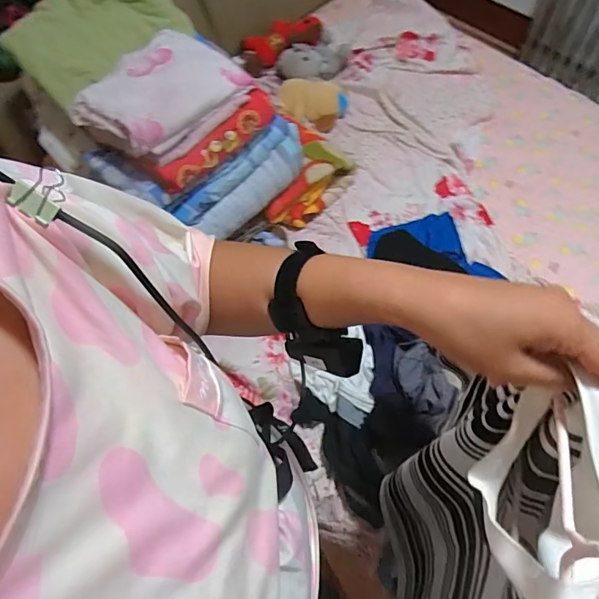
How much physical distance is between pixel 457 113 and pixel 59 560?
1.708 metres

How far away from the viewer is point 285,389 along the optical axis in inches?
44.03

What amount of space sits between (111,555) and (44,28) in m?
1.346

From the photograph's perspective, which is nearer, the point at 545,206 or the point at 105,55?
the point at 105,55

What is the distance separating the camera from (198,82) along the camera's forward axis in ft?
3.468

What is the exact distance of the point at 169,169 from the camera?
1.014m

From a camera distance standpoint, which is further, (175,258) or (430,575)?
(430,575)

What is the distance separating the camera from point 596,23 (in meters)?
2.038

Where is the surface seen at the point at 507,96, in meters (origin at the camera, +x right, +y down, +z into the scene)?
(0.733, -0.715, 1.625)

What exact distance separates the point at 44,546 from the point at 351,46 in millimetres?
1911

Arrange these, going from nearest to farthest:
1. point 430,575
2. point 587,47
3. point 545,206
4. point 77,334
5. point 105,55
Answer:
point 77,334 → point 430,575 → point 105,55 → point 545,206 → point 587,47

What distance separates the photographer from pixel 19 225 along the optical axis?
0.247 m

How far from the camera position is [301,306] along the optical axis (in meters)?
0.373

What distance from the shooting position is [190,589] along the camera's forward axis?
283 millimetres

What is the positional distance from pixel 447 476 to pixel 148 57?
1082mm

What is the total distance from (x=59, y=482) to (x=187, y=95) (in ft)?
3.317

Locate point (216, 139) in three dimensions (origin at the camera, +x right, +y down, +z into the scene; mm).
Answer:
(-194, -373, 1077)

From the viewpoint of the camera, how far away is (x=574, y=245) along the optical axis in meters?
1.305

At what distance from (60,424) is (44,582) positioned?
70mm

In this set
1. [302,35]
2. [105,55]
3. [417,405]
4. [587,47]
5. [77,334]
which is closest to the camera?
[77,334]

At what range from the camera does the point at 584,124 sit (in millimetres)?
1554

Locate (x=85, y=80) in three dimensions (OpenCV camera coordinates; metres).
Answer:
(-0.516, -0.528, 1.112)
